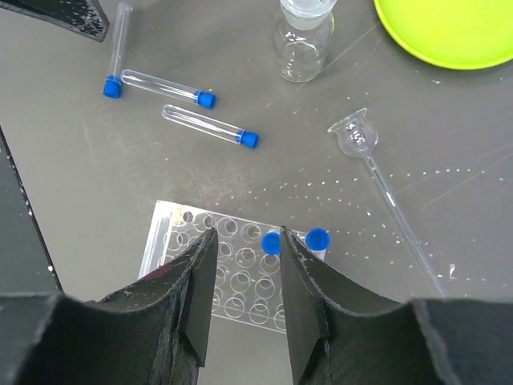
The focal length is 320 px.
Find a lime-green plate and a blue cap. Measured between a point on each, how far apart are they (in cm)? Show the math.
Lime-green plate: pixel (451, 34), depth ≈ 26.6 cm
Blue cap: pixel (317, 237), depth ≈ 17.9 cm
Gap in the image plane ≈ 20.9 cm
Depth gap = 26.6 - 17.9 = 8.7 cm
Total distance = √(gap in the image plane² + depth gap²) = √(20.9² + 8.7²) = 22.6 cm
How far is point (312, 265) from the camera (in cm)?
10.0
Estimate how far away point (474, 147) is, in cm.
26.4
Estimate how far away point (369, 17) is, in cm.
27.8
